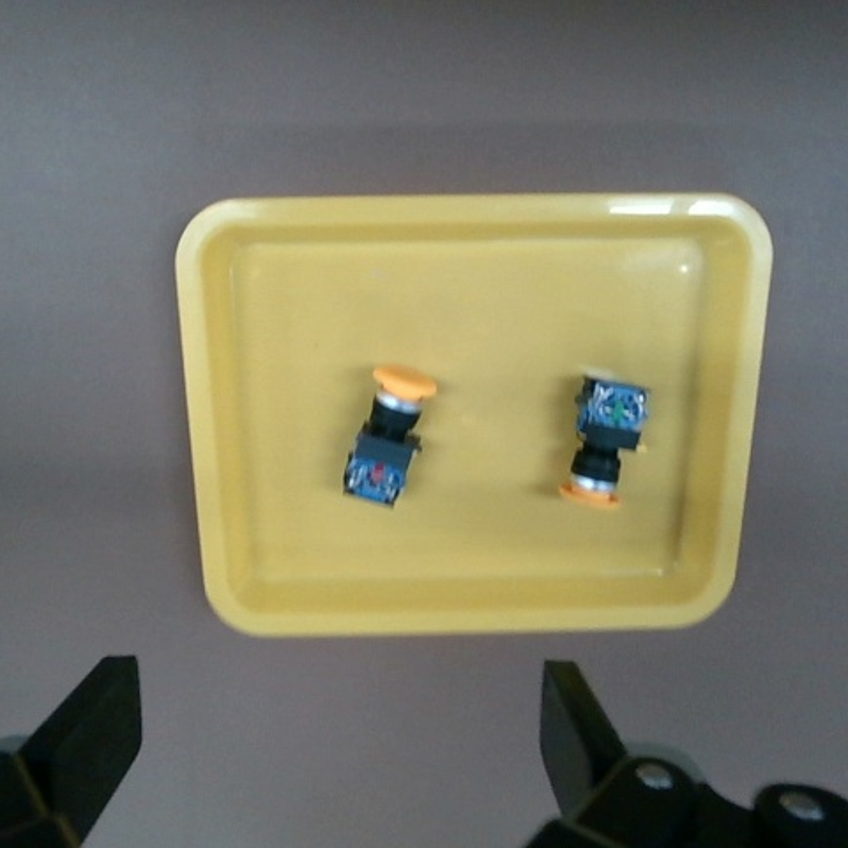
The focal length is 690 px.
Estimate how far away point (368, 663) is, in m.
0.47
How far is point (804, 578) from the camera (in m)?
0.46
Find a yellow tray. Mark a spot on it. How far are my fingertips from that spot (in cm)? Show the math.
Where the fingertips would meet: at (348, 675), depth ≈ 16.4 cm
Yellow tray: at (281, 317), depth ≈ 41.4 cm
Forward = object depth - fingertip depth = 41.4 - 16.4 = 25.0 cm
Right of the fingertips ≈ -5.7 cm
Down from the fingertips ≈ -12.6 cm
Distance = sqrt(forward^2 + right^2 + down^2) = sqrt(25.0^2 + (-5.7)^2 + (-12.6)^2) = 28.6 cm
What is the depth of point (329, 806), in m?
0.50
